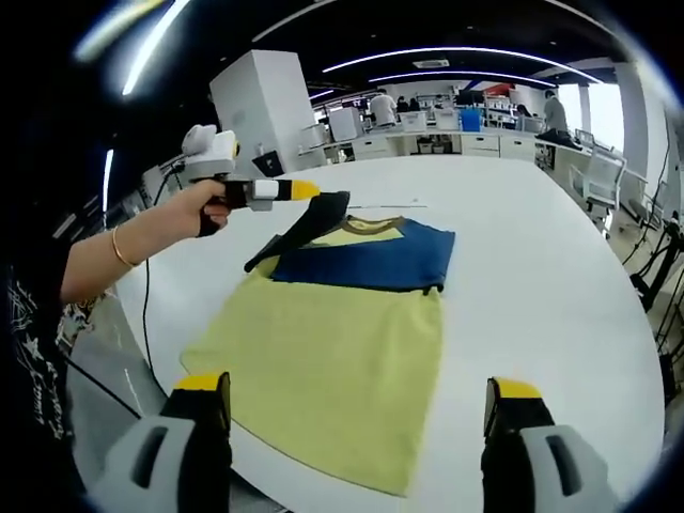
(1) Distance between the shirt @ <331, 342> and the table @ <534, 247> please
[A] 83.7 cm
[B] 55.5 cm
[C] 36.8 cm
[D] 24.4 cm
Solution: C
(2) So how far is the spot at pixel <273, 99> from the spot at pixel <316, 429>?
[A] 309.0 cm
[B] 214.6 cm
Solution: A
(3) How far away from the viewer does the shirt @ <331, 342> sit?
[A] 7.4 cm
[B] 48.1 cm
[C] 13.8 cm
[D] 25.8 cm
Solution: D
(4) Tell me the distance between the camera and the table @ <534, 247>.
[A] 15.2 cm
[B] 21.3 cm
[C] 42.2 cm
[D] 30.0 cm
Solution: D
